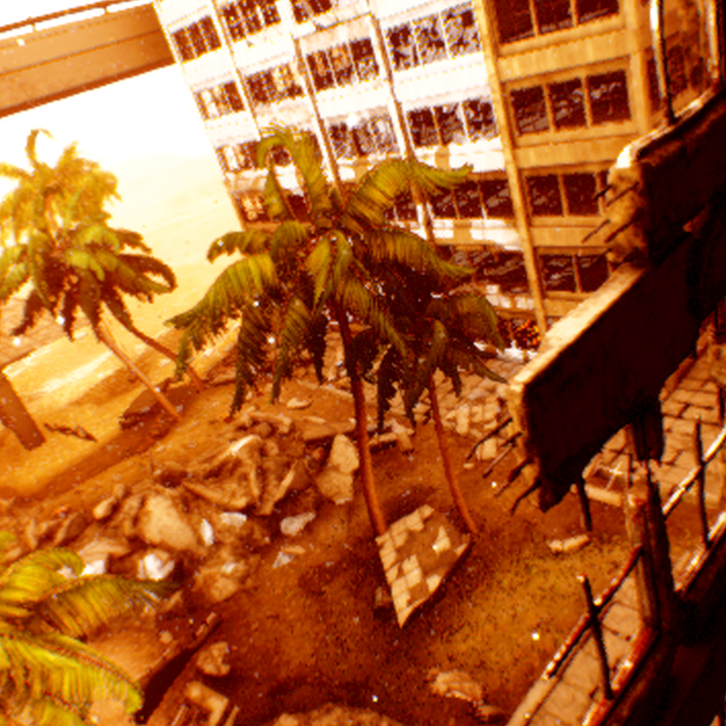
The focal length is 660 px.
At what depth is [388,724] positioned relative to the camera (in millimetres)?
15627

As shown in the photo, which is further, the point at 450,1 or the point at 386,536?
the point at 450,1

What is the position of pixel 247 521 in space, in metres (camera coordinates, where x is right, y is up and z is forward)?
(-4.06, -5.59, 23.02)

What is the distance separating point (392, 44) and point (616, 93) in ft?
32.6

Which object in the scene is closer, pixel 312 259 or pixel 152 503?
pixel 312 259

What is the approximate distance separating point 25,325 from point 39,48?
14.2 metres

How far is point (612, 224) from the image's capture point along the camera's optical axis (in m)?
3.26

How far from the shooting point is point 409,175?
15394mm

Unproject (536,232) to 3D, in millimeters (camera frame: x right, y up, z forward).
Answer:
(6526, 4879, 24659)

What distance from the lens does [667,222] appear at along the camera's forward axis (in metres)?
3.34

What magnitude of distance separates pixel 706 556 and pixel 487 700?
1206cm

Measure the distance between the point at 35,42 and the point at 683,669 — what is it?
38.9m

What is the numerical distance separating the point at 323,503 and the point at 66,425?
24.6 m

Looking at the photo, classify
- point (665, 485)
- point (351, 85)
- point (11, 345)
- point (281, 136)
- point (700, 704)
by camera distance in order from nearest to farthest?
point (700, 704) < point (281, 136) < point (665, 485) < point (351, 85) < point (11, 345)

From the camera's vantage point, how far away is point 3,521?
2631 centimetres

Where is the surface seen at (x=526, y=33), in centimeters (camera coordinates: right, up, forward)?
(734, 1478, 2958)

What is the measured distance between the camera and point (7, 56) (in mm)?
32607

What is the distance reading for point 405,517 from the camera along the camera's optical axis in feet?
70.0

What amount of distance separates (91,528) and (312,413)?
1030 cm

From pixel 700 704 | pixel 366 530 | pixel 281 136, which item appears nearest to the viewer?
pixel 700 704

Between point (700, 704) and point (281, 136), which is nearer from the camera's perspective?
point (700, 704)

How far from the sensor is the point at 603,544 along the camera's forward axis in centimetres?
1854

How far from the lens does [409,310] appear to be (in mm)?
16738
